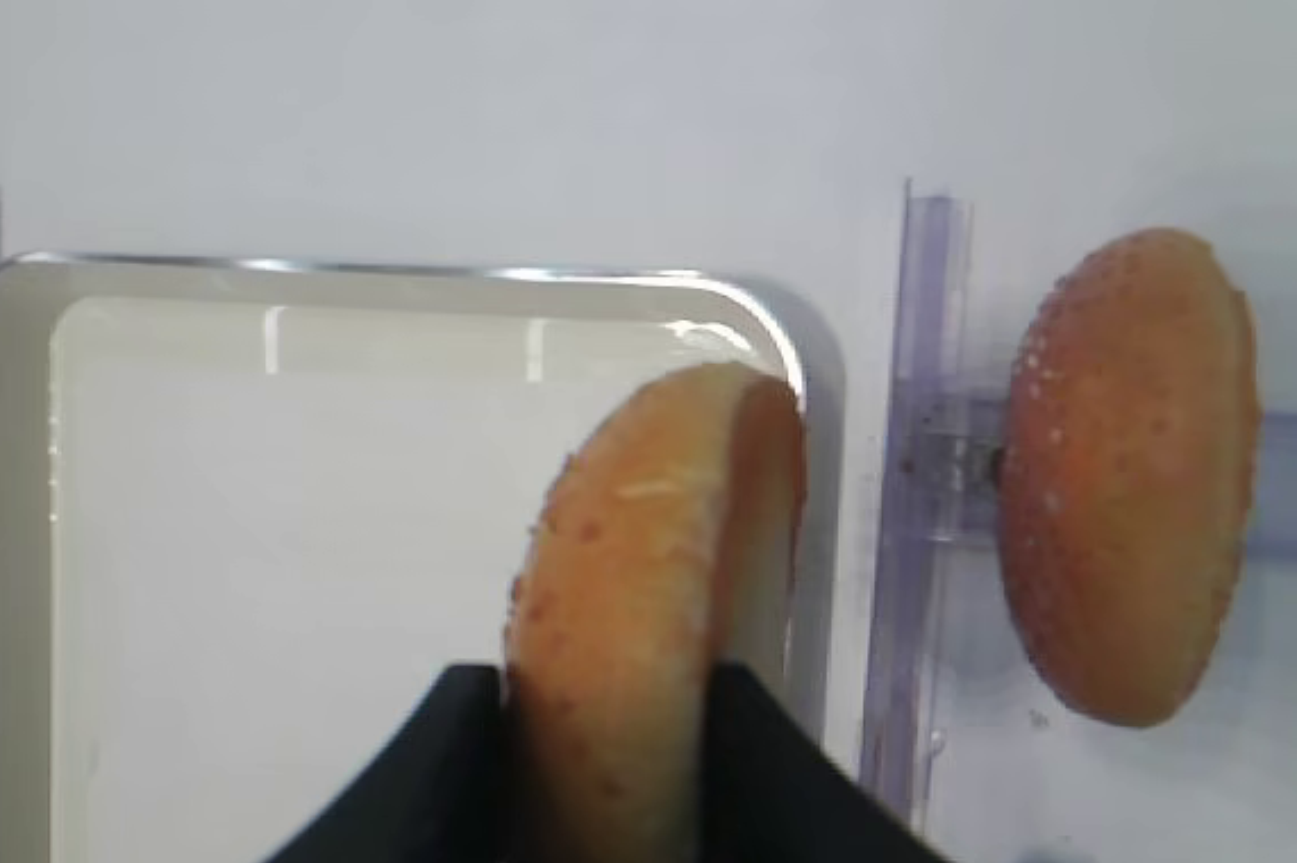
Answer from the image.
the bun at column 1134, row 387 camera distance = 18.5 cm
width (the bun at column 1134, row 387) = 4.5 cm
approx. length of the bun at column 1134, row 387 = 8.9 cm
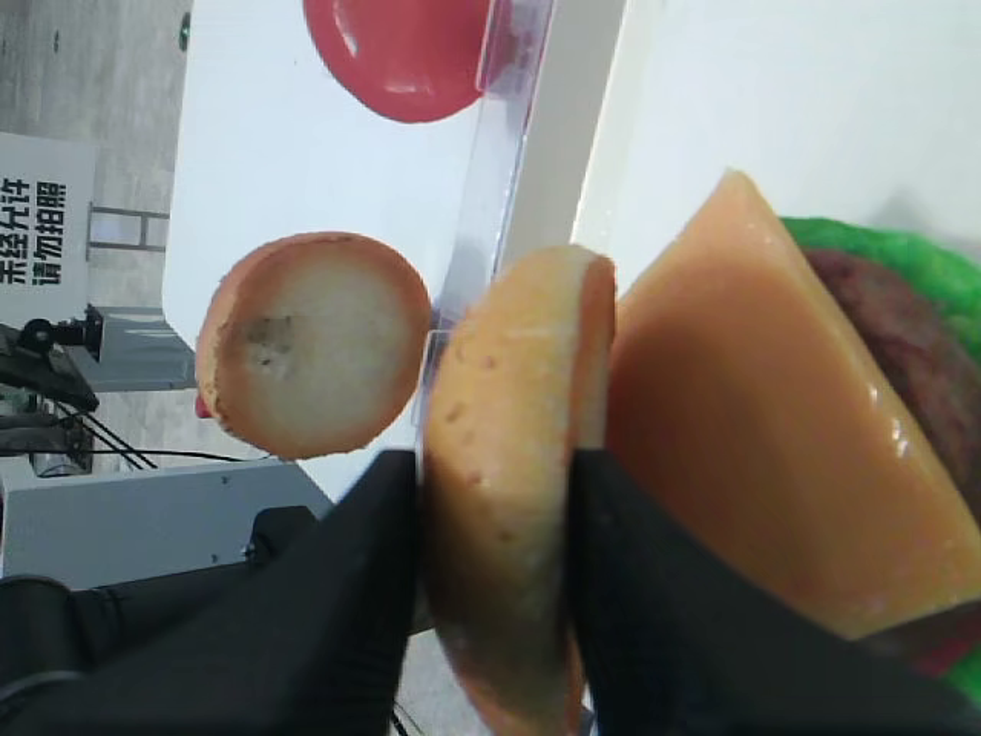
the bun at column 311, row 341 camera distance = 29.2 cm
